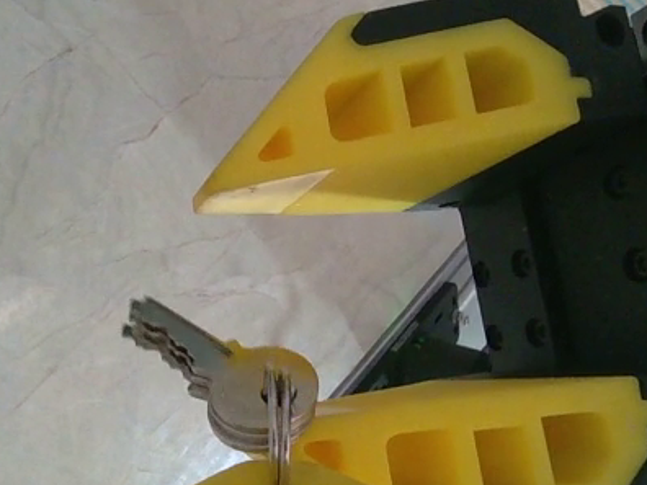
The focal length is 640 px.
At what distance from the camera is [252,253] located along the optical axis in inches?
14.38

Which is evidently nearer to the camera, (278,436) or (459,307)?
(278,436)

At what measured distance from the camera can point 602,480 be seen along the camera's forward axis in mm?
100

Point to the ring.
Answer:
[278, 427]

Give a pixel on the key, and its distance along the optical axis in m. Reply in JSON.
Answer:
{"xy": [191, 347], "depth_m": 0.108}

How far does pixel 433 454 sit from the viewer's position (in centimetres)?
10.3

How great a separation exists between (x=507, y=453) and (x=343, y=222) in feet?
1.133

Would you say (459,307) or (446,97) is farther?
(459,307)

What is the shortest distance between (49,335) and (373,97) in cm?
20.2

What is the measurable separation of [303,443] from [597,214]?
0.255 ft

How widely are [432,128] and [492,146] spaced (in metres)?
0.013

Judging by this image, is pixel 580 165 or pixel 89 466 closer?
pixel 580 165

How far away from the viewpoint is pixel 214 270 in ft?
1.113

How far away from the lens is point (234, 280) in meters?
0.356

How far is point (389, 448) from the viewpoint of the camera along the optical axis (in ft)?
0.353

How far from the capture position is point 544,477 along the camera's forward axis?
3.90 inches

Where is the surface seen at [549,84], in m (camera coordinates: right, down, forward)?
(0.038, -0.026, 0.111)

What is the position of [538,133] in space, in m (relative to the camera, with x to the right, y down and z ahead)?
(0.036, -0.019, 0.112)

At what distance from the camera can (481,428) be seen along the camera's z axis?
4.01 inches
